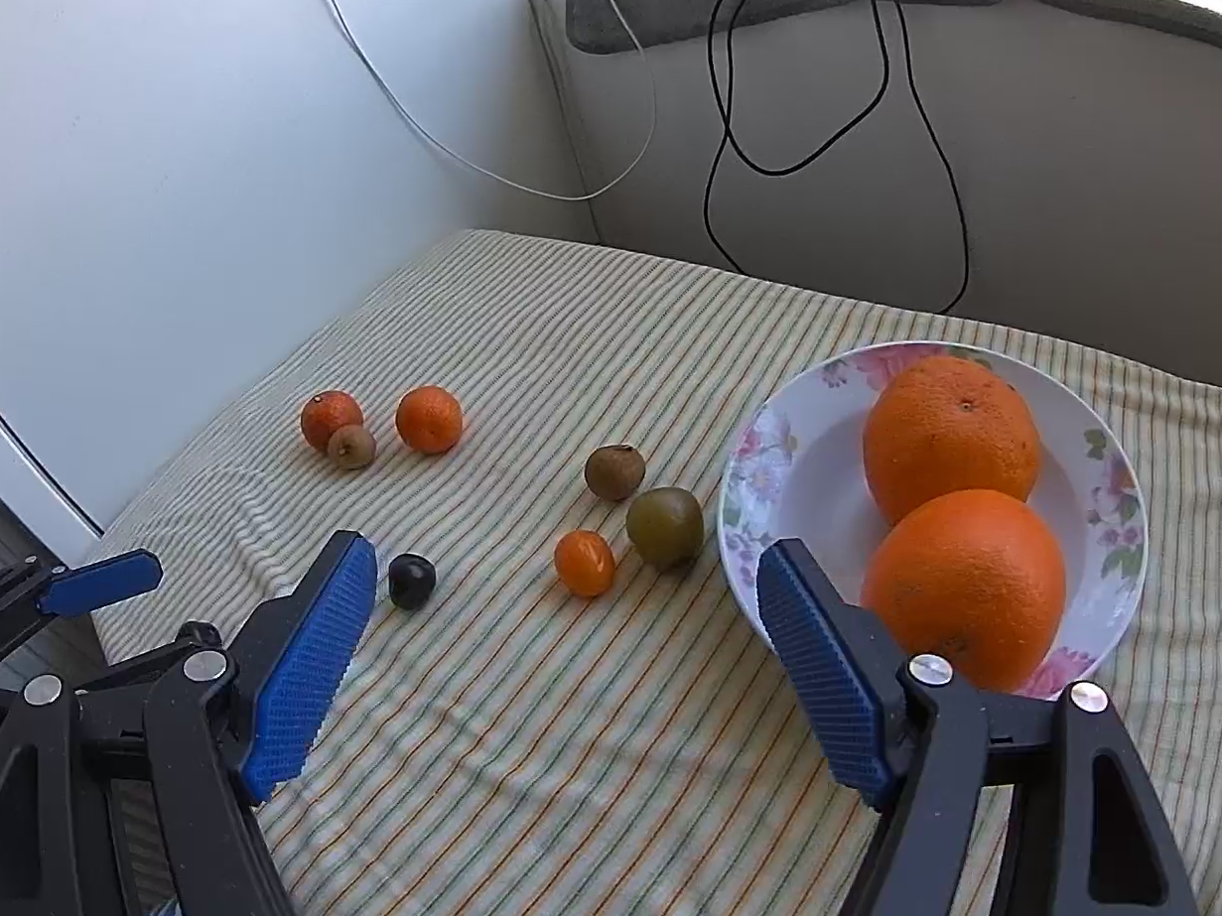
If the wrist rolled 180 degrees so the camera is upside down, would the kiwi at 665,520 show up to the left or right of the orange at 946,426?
right
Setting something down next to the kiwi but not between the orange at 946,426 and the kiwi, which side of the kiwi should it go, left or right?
left
